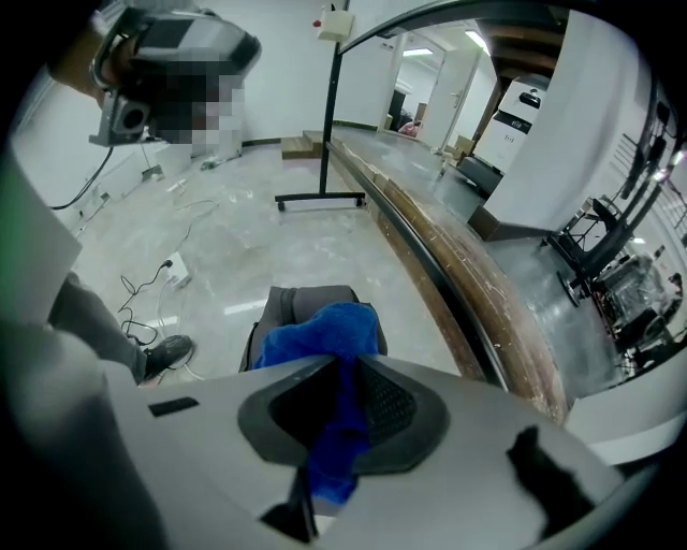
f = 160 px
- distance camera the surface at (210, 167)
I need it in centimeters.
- 128 centimeters
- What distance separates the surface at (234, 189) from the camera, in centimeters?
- 103 centimeters
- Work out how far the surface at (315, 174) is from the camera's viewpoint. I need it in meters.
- 1.31 meters
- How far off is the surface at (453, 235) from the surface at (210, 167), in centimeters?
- 227 centimeters
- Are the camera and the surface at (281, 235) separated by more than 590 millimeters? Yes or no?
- yes
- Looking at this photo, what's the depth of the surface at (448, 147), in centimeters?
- 152 centimeters
